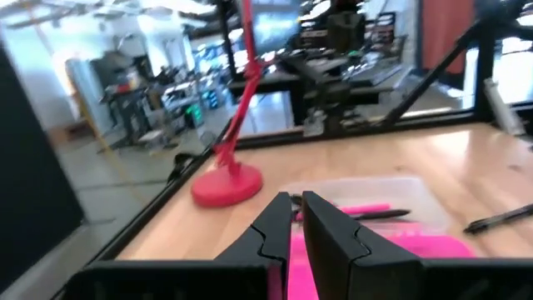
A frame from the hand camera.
Starting your eye at the pink pen near (367,208) in the image and moving it to the black pen near (510,217), does your gaze move left or right?
right

To centre the pink pen near (367,208), which direction would be productive to pan, left or right?
right

Is the black pen near (510,217) lost if only the right half of the frame is kept?
no

